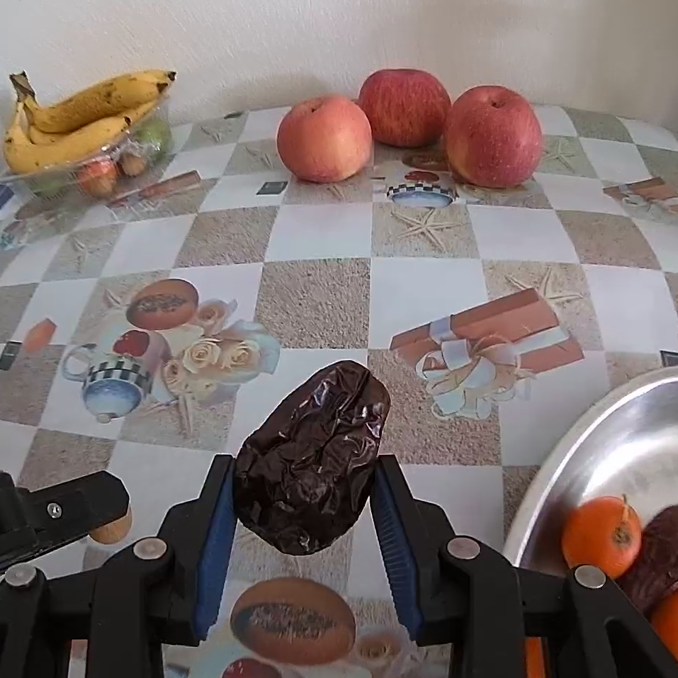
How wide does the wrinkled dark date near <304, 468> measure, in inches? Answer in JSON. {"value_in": 1.4}
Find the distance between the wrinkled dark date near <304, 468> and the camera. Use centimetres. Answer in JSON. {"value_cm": 10.4}
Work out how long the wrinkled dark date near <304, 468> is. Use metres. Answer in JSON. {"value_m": 0.053}
